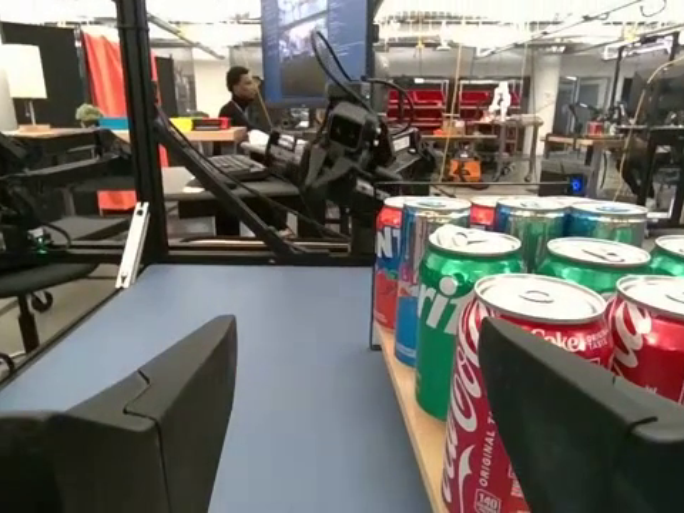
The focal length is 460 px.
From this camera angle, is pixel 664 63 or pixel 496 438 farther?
pixel 664 63

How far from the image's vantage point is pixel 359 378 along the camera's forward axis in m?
0.419

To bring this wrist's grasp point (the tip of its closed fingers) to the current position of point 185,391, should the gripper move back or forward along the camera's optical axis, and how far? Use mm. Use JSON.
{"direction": "back", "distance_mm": 37}

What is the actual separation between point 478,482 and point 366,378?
205 mm

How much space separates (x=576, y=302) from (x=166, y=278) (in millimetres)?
589

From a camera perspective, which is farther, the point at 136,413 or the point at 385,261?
the point at 385,261

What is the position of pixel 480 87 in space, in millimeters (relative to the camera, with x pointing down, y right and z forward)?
(-1427, 1169, 3937)

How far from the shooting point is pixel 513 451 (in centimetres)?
9.0

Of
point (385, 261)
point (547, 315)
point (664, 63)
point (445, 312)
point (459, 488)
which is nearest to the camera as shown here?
point (547, 315)

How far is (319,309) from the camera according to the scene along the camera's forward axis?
21.97 inches

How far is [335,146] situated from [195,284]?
27.9 cm

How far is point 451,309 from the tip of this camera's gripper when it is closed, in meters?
0.172

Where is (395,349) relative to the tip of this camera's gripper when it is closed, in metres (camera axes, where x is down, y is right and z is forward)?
(0.057, 0.037, 0.268)

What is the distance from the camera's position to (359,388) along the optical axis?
40.3 cm

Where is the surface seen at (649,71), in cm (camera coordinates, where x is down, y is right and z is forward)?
(-150.9, 250.7, 384.1)

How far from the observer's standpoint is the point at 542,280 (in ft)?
0.783

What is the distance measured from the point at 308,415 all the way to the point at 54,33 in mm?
3509

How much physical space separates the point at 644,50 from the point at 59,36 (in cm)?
443.2

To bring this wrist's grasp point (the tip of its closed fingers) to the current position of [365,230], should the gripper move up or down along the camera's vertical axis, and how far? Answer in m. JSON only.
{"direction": "up", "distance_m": 0.062}

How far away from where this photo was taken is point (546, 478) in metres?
0.079

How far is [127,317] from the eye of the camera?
0.546m

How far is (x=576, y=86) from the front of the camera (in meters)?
4.037

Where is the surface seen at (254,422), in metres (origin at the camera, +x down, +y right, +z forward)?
(0.128, -0.068, 0.350)

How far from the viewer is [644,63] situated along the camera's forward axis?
12.612 ft

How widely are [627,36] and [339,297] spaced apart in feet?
14.641

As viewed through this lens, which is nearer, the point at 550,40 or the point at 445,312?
the point at 445,312

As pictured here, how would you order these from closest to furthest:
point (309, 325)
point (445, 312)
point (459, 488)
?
point (459, 488), point (445, 312), point (309, 325)
